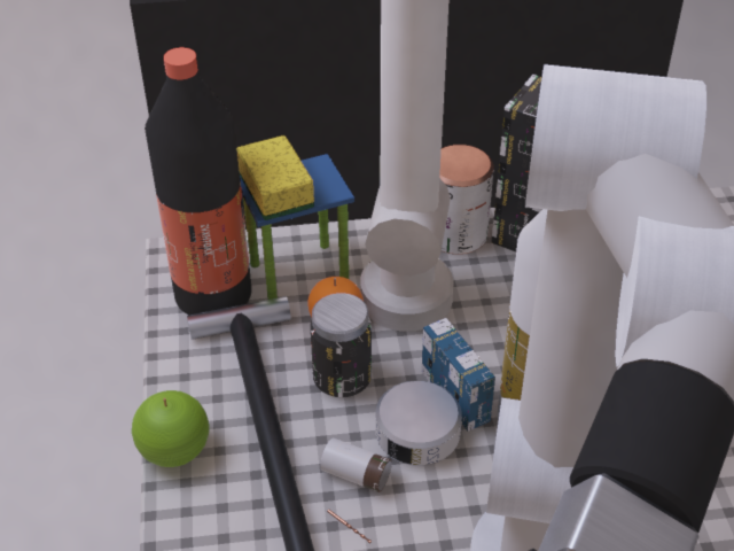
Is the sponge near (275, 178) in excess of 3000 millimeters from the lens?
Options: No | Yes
No
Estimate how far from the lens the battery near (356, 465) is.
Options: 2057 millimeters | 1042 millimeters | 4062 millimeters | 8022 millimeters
1042 millimeters
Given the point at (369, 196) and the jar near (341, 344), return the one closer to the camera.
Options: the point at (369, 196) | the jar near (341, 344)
the jar near (341, 344)
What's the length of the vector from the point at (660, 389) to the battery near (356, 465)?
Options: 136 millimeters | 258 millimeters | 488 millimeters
488 millimeters
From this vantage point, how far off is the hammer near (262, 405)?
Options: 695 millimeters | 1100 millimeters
1100 millimeters
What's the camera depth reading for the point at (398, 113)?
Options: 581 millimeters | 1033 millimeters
1033 millimeters
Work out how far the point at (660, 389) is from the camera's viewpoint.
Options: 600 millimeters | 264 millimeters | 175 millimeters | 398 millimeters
600 millimeters
